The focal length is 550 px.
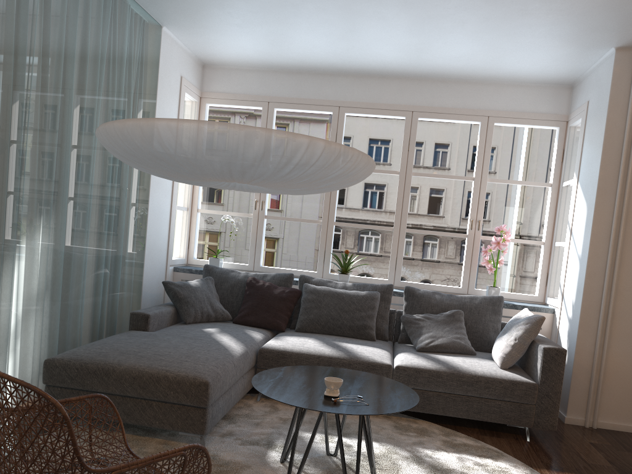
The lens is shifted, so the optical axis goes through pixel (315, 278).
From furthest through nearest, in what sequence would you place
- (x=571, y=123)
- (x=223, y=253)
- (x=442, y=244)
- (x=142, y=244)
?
(x=223, y=253)
(x=442, y=244)
(x=571, y=123)
(x=142, y=244)

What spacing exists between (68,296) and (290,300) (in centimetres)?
173

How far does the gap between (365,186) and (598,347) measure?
189ft

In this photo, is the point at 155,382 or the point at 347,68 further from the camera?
the point at 347,68

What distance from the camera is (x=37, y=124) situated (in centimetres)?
305

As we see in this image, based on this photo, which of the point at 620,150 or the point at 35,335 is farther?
the point at 620,150

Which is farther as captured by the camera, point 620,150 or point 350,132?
point 350,132

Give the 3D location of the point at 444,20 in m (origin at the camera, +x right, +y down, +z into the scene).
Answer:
(0.88, -1.78, 3.77)

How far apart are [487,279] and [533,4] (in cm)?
5439

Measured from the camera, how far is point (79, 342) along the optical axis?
3.70m

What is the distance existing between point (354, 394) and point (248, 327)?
192 cm

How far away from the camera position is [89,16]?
3.42m

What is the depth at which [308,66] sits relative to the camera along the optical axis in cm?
507

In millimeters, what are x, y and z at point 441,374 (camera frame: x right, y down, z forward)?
(849, 651, 3688)

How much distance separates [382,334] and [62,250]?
2485 mm

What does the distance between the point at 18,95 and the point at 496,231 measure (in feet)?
12.4

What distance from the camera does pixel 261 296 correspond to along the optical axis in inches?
180

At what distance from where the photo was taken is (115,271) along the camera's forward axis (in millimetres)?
4092

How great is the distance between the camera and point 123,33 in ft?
12.6

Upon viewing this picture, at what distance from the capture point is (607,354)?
13.3 feet

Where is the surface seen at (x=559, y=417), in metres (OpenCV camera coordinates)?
(1.90, 1.09, 4.27)

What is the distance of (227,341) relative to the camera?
149 inches

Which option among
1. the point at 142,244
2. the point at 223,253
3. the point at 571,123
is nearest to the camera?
the point at 142,244
